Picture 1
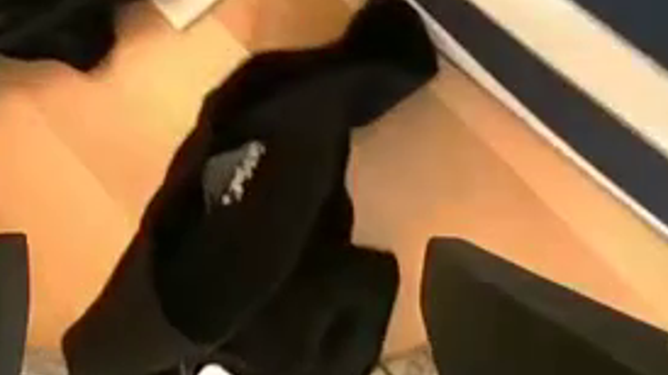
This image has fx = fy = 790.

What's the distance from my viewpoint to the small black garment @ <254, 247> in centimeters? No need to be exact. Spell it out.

twenty-nine centimetres

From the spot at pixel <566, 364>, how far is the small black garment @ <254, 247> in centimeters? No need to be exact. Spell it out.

twenty-one centimetres

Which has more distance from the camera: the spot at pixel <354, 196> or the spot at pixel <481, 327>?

the spot at pixel <354, 196>

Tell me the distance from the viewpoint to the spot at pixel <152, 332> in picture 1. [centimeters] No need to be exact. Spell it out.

twenty-seven centimetres

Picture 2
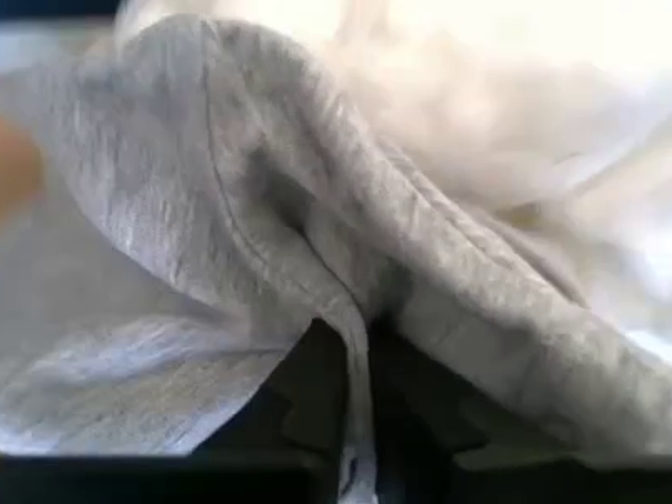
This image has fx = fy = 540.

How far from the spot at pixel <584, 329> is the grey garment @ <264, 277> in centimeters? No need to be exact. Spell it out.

six centimetres

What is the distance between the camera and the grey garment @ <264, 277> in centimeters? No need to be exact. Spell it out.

eleven centimetres

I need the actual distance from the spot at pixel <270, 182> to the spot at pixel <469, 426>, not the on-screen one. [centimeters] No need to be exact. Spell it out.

seven centimetres

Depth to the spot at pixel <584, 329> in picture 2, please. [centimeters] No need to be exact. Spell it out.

ten centimetres

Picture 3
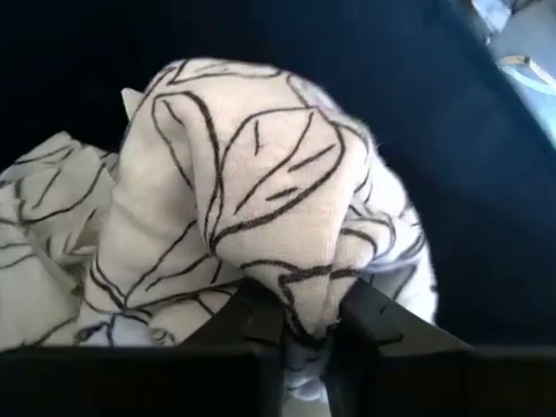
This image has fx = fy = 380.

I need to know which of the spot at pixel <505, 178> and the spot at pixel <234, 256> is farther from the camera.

the spot at pixel <505, 178>

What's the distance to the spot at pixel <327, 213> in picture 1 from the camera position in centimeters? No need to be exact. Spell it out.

thirty-three centimetres

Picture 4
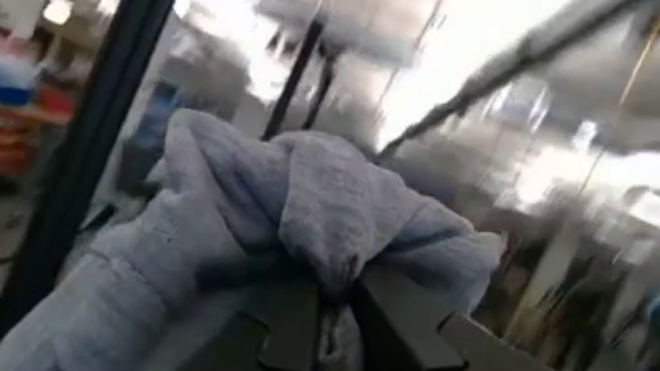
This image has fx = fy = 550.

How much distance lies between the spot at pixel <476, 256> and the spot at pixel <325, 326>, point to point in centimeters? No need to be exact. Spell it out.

four centimetres

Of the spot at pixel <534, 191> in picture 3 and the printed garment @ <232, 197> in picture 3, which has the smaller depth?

the printed garment @ <232, 197> in picture 3

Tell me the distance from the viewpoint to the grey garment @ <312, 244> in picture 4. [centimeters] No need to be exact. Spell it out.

nine centimetres

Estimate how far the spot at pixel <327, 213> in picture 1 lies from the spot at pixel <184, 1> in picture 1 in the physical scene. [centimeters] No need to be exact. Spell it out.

thirteen centimetres

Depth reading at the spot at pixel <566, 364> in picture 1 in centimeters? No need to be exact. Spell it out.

eight centimetres

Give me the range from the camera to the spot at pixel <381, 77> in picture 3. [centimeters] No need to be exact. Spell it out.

twenty-one centimetres

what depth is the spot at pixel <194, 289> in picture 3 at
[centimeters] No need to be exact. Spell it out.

ten centimetres

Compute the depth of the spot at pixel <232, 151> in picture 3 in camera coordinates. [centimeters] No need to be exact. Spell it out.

nine centimetres

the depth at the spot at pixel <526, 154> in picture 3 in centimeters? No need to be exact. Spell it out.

twenty-two centimetres

